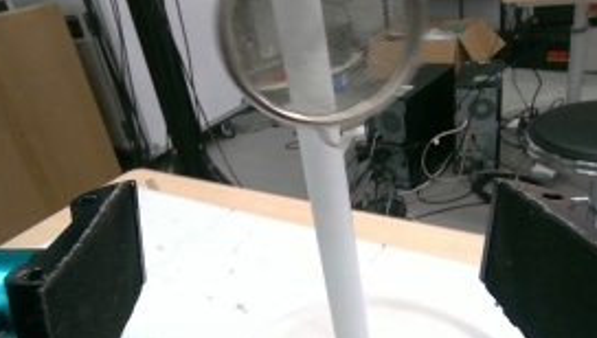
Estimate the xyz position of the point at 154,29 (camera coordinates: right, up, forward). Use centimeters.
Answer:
(-40.7, 39.2, 133.4)

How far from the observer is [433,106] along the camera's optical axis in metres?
1.761

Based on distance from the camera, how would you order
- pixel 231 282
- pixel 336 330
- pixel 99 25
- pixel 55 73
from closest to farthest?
pixel 336 330 → pixel 231 282 → pixel 99 25 → pixel 55 73

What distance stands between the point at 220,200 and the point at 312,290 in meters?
0.244

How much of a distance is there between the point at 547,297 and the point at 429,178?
1818 millimetres

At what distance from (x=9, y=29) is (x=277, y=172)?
124.3 cm

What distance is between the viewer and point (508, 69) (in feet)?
8.762

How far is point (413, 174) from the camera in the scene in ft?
5.877

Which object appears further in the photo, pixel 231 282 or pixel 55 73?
pixel 55 73

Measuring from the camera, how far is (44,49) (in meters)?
1.860

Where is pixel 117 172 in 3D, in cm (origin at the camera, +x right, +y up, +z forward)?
(-84.5, -1.6, 216.6)

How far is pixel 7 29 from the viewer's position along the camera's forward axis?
1748 millimetres

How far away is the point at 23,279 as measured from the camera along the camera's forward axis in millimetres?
64

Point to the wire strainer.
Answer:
(323,25)

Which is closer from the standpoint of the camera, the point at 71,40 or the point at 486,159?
the point at 486,159

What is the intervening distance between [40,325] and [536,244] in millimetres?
84

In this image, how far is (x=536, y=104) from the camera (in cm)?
216.2

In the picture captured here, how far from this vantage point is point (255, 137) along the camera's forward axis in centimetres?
271.4
